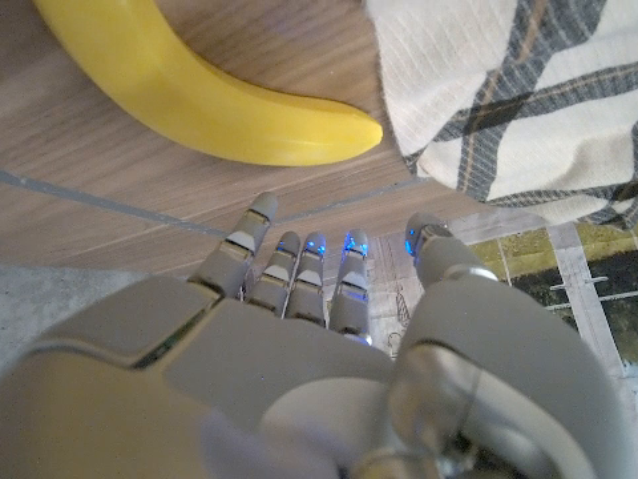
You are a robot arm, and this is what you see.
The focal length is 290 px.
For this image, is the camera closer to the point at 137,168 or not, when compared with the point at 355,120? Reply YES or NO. NO
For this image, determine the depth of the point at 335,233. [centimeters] The range from the camera to the point at 335,233 is 48.6 cm.
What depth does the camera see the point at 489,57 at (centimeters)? The camera sees the point at 489,57 at a depth of 13.6 cm.
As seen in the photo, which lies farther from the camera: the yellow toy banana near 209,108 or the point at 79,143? Measured from the camera, the farther of the yellow toy banana near 209,108 and the point at 79,143 is the point at 79,143.
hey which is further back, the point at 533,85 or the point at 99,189 Comparing the point at 99,189 and the point at 533,85, the more distant object is the point at 99,189.
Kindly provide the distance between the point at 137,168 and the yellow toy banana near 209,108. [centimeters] From the point at 137,168 to the yellow toy banana near 209,108 it is 10.5 cm.
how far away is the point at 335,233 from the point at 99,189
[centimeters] The direct distance between the point at 99,189 and the point at 335,233 works out to 32.1 cm.
